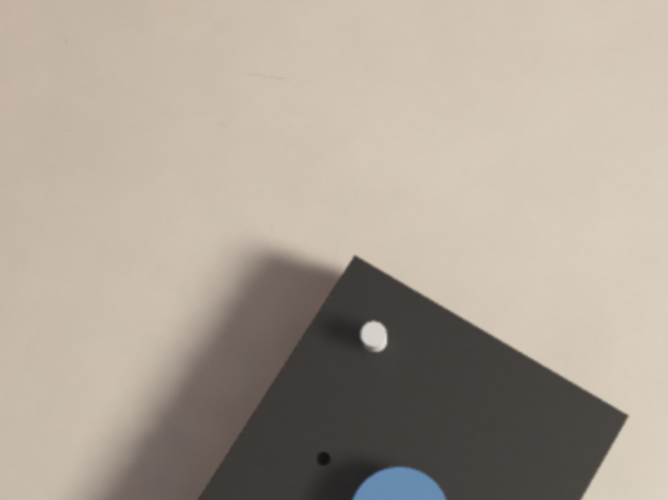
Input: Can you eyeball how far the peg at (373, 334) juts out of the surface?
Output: 0.01 m
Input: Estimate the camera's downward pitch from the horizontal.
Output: 73°
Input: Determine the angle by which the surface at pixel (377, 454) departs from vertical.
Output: 90°
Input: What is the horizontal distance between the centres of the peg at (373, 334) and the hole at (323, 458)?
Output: 0.04 m
